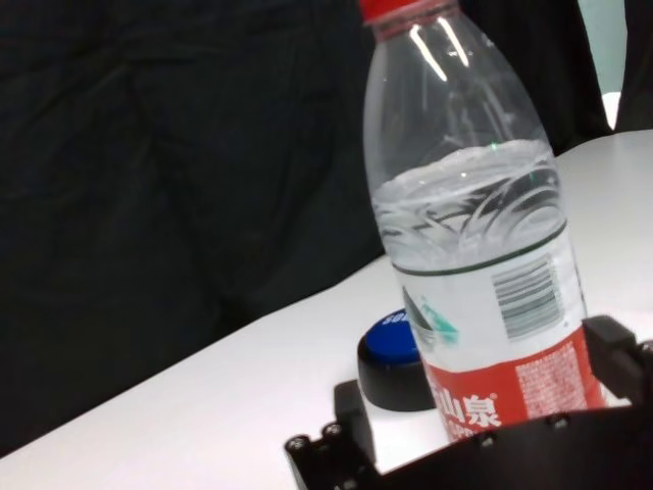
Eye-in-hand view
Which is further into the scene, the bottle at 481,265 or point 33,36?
Point 33,36.
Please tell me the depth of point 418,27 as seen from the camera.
Approx. 7.6 inches.
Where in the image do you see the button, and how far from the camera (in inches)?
392,353, 14.3 inches
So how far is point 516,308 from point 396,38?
Approx. 3.8 inches.
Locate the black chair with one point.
Can't see any black chair.
